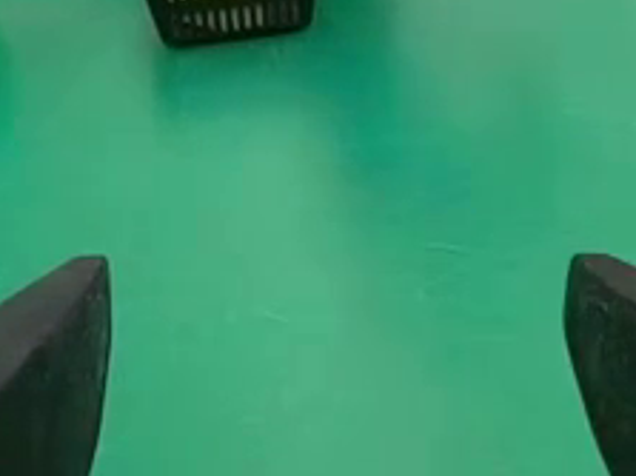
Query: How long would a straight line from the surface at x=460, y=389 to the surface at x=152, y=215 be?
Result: 15.1cm
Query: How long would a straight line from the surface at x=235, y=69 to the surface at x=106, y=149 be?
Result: 9.8cm
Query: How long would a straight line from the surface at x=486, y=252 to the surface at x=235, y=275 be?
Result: 9.0cm
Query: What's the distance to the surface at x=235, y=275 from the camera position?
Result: 33.7cm
